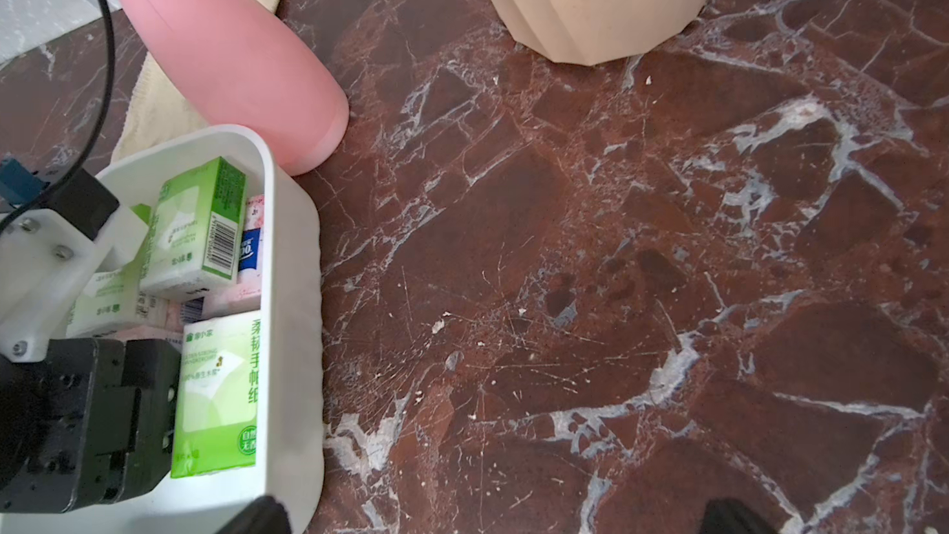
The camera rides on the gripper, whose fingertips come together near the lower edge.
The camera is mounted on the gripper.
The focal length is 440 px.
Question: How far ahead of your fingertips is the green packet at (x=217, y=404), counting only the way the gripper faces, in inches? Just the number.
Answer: 4.1

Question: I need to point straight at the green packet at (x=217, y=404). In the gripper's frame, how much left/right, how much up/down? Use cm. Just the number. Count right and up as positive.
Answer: (-14.0, -6.8)

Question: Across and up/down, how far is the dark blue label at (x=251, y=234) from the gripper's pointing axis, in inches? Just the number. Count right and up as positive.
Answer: (-6.2, -0.8)

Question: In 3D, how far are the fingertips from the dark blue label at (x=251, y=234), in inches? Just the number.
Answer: 9.9

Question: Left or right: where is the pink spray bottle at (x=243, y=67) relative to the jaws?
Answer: left

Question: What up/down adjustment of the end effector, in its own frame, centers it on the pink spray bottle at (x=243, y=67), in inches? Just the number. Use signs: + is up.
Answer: 2.8

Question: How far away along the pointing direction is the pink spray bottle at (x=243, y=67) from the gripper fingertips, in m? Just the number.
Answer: 0.217

